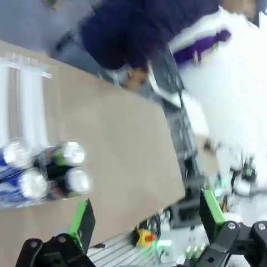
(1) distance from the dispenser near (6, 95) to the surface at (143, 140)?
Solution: 2.1 ft
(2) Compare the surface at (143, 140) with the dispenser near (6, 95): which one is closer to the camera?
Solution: the dispenser near (6, 95)
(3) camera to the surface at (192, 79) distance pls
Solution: 15.1 ft
